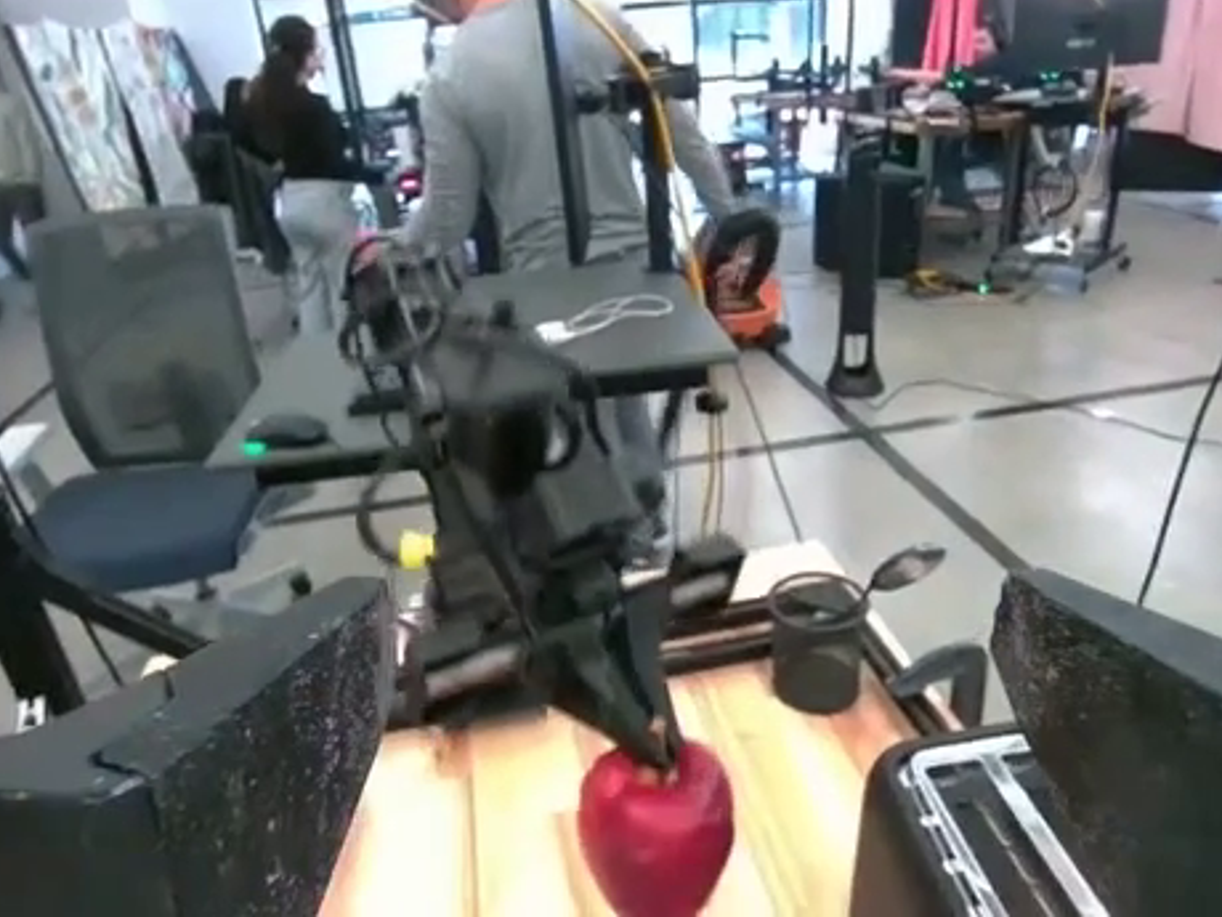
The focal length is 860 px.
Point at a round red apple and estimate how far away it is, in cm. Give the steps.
Pixel: (652, 814)
Endpoints: (577, 829), (731, 829)
Span in the image = 731 - 577 = 154 px
Actual span ≈ 7.2 cm
Distance = focal length · actual span / span in the image = 860 · 7.2 / 154 = 40.2 cm
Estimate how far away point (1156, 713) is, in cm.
8.1
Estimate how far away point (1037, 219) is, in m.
4.571
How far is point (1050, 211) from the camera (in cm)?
449.6
